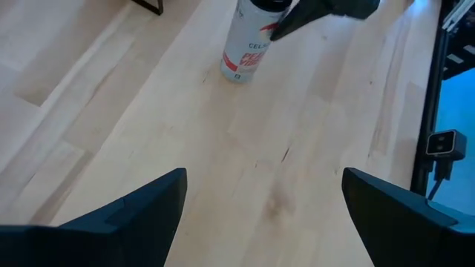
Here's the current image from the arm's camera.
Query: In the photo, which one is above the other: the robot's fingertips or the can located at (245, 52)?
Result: The can located at (245, 52) appears above the robot's fingertips in the photo.
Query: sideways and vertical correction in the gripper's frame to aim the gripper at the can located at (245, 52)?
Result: Move the gripper 0.4 cm left and 5.1 cm up.
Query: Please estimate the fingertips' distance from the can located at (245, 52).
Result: Around 23.1 cm to the can located at (245, 52).
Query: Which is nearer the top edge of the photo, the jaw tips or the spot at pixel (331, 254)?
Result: The jaw tips are closer to the top edge than the spot at pixel (331, 254).
